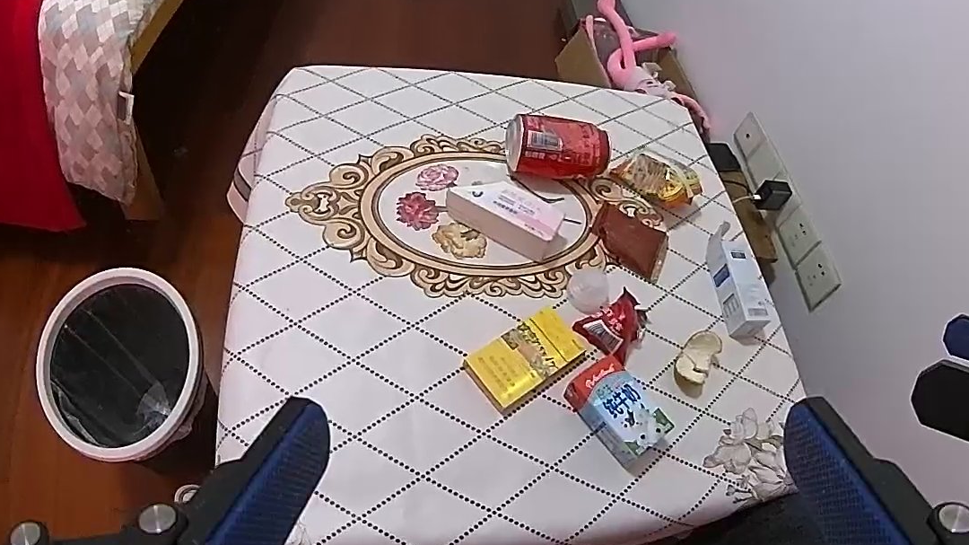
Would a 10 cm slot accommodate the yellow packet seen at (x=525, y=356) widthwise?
Yep.
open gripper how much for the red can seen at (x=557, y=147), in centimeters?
~6.9 cm.
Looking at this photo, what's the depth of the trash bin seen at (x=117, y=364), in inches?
~24.1 in.
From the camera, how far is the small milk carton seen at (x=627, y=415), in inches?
~17.3 in.
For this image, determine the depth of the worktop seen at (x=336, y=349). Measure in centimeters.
~43.5 cm.
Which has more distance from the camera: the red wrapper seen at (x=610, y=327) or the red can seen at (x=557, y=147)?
The red can.
